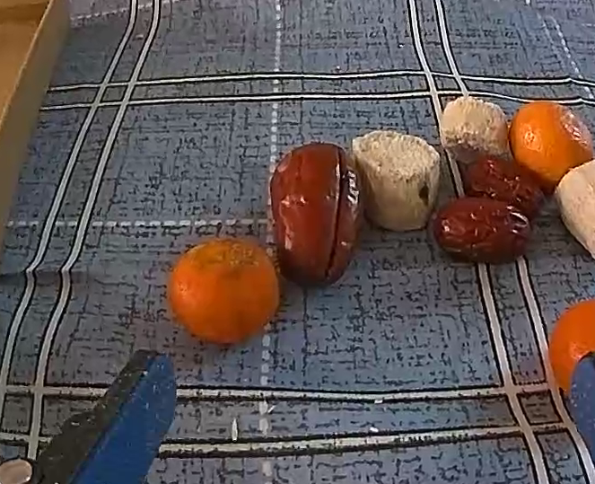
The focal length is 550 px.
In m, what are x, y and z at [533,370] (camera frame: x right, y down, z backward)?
(0.071, 0.041, -0.156)

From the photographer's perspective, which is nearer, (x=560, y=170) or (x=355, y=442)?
(x=355, y=442)

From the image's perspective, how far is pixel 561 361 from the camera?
5.57 inches

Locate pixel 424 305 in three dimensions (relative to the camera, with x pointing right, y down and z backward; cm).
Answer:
(4.0, 2.1, -17.2)

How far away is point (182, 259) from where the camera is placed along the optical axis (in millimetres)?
157

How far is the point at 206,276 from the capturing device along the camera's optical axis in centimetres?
15.1

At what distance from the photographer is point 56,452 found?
83 millimetres

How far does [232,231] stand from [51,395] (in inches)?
3.31

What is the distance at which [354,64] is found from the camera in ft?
0.840

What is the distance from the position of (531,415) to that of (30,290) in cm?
16.6

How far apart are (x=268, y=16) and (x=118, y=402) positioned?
0.235 m

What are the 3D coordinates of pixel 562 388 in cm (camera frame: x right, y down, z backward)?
(7.9, 4.6, -15.1)

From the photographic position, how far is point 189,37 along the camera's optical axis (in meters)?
0.274

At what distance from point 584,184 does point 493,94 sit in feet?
0.264

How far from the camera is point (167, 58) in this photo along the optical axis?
0.263 meters

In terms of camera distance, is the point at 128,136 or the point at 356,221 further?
the point at 128,136

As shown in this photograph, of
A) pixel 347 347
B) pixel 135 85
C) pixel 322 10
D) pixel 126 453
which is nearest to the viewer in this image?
pixel 126 453

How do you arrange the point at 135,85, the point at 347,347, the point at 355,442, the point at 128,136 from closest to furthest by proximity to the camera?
the point at 355,442
the point at 347,347
the point at 128,136
the point at 135,85

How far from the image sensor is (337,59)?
259mm

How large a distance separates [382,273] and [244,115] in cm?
9.7

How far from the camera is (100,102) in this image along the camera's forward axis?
0.241m

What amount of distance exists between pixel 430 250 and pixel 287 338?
58 mm
